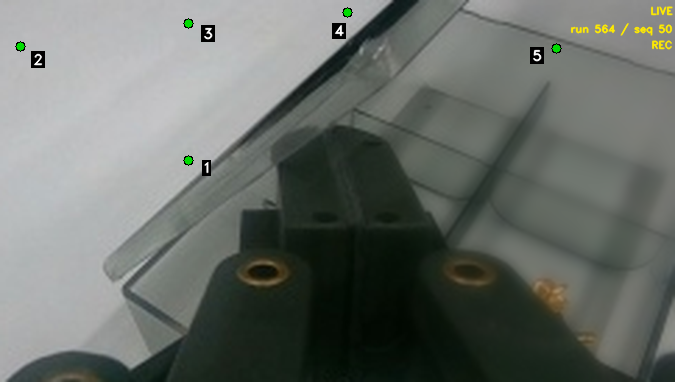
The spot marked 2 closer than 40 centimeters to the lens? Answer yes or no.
yes
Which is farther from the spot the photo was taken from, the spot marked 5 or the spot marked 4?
spot marked 4
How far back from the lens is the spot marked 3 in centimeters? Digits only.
33.5
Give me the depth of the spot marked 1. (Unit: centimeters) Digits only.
25.9
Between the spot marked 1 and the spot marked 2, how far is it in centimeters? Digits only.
13.8
